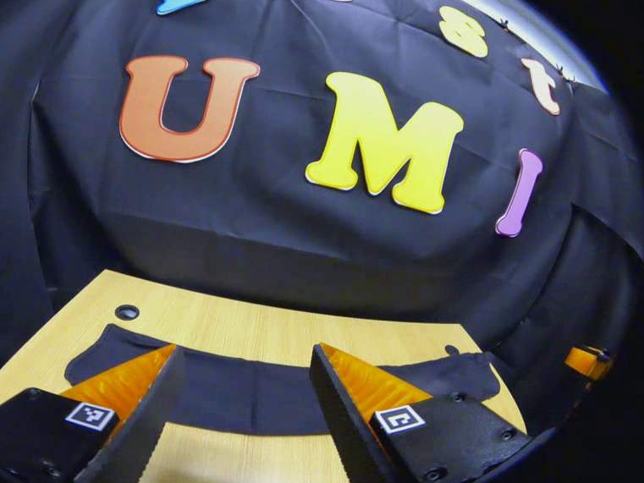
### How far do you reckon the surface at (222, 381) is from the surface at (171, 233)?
Approximately 38.3 centimetres

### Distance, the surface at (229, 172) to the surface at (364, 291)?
Approximately 46.3 centimetres

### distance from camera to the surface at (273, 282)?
Approximately 63.9 centimetres

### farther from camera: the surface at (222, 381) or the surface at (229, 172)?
The surface at (229, 172)

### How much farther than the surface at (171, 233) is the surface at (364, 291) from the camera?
Approximately 15.2 centimetres

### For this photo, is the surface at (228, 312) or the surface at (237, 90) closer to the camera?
The surface at (237, 90)

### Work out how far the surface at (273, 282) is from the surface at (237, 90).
Approximately 51.4 centimetres

